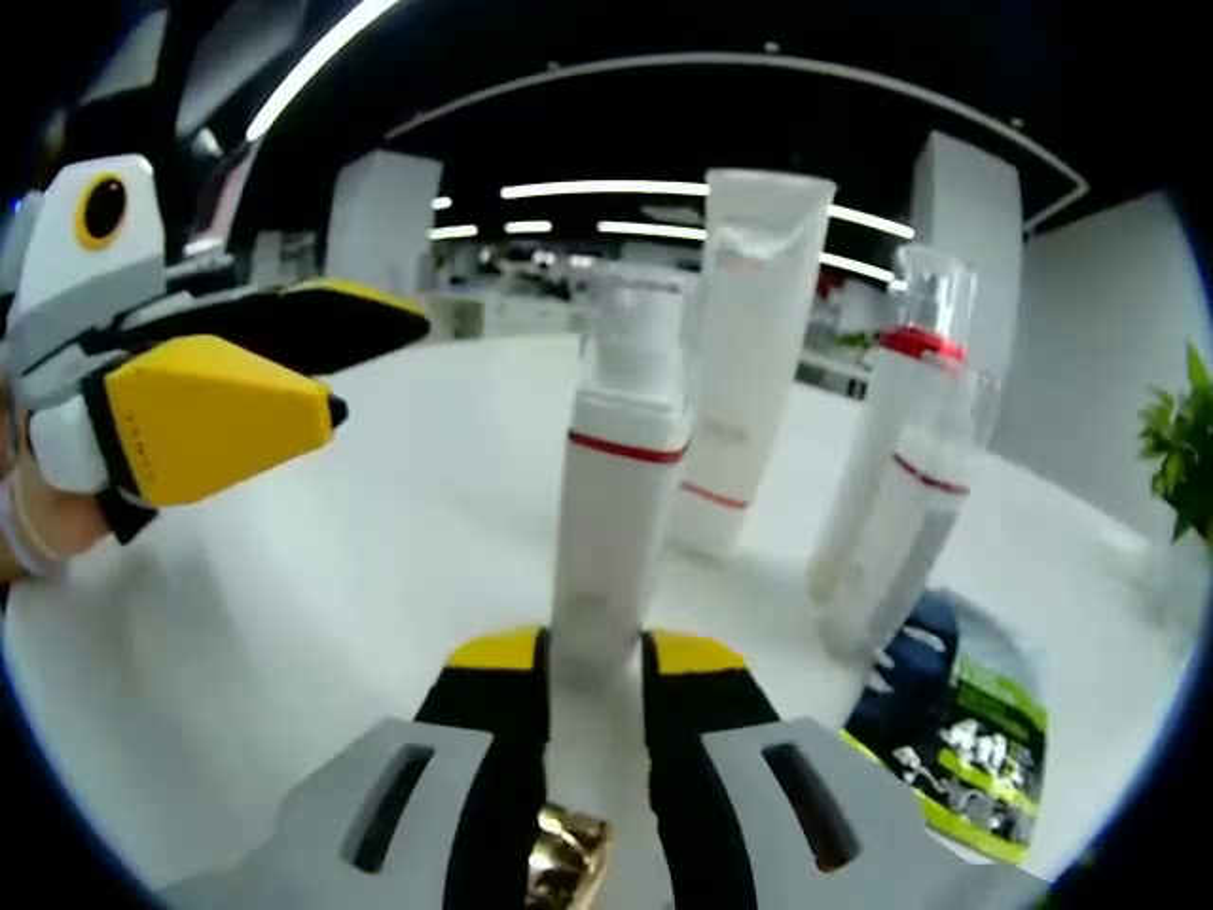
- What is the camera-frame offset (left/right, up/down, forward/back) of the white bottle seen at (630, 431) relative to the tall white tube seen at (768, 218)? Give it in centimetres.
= left: 6.5, down: 9.6 and back: 5.4
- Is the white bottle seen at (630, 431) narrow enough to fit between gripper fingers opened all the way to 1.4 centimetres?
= no
